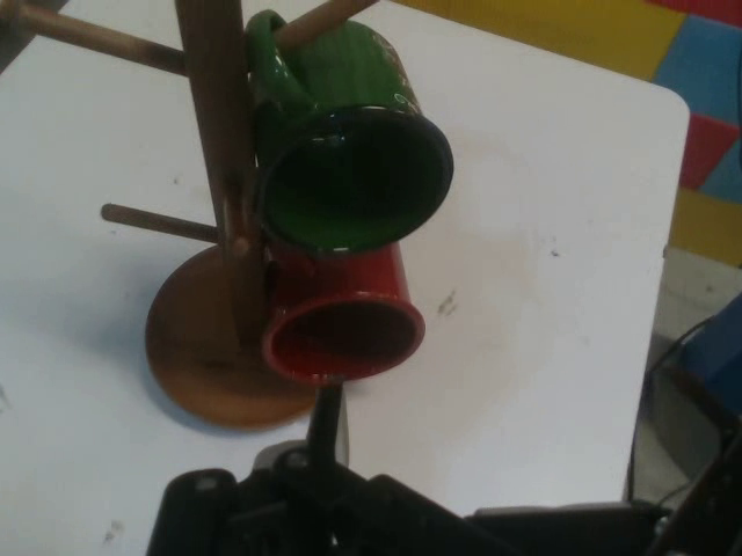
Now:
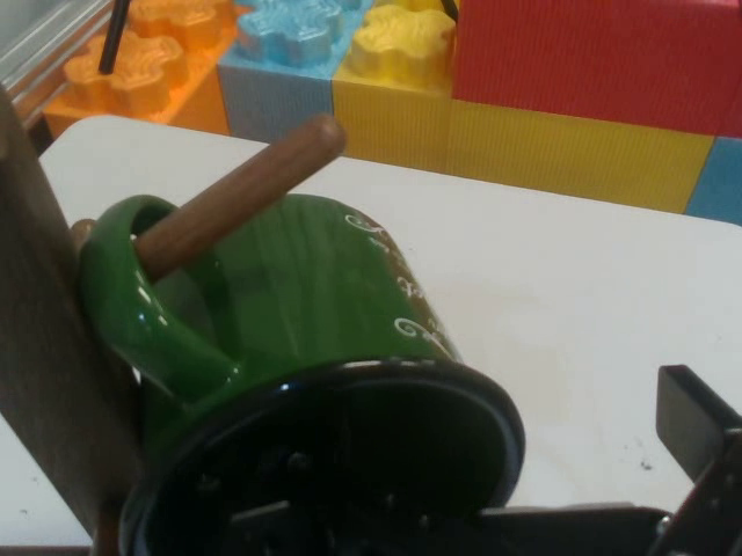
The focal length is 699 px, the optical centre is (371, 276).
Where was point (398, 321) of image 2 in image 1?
[396, 94]
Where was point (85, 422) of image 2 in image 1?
[232, 129]
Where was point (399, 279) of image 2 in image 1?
[399, 75]
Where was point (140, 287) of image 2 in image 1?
[277, 56]
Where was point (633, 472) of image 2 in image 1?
[545, 257]
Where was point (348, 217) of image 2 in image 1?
[374, 37]
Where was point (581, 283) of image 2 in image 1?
[538, 122]
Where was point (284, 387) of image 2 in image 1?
[337, 117]
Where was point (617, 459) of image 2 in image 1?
[535, 248]
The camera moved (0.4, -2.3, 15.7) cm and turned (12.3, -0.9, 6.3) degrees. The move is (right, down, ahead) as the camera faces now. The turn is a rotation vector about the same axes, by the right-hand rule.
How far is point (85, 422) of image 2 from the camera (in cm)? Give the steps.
In image 1: (232, 129)
Lens distortion: small
Corrected for the turn = (232, 129) rotated by (-12.3, 0.9, -6.3) degrees = (239, 296)
Parallax in x = 239 - 85 = 154 px
Pixels from centre = 239 - 371 = -132 px
Depth = (focal length * move right - pixels from centre * move ahead) / parallax = (699 * 0.4 - (-132) * 15.7) / 154 = (279.6 - (-2072.4)) / 154 = 2352 / 154 = 15.3 cm
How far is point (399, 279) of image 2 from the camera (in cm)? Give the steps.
In image 1: (399, 75)
Lens distortion: small
Corrected for the turn = (399, 75) rotated by (-12.3, 0.9, -6.3) degrees = (395, 228)
Parallax in y = 228 - 279 = -51 px
Pixels from centre = 228 - 276 = -48 px
Depth = (focal length * move down - pixels from centre * move ahead) / parallax = (699 * (-2.3) - (-48) * 15.7) / (-51) = (-1607.7 - (-753.6)) / (-51) = -854.1 / (-51) = 16.7 cm
